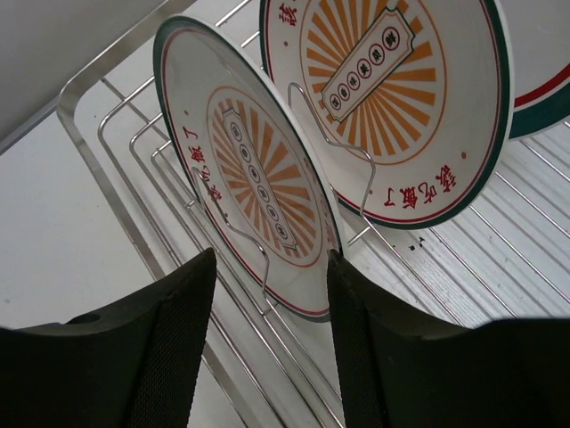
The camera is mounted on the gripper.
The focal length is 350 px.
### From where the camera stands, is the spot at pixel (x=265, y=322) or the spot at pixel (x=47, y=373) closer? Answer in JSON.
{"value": "spot at pixel (x=47, y=373)"}

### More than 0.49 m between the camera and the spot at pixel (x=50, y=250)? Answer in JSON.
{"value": false}

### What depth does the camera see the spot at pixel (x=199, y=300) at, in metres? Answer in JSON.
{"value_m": 0.119}

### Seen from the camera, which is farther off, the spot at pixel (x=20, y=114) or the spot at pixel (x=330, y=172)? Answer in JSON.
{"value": "spot at pixel (x=20, y=114)"}

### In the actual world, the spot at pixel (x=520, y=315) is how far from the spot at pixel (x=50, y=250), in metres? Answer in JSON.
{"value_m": 0.400}

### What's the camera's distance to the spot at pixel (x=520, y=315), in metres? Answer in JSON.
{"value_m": 0.236}

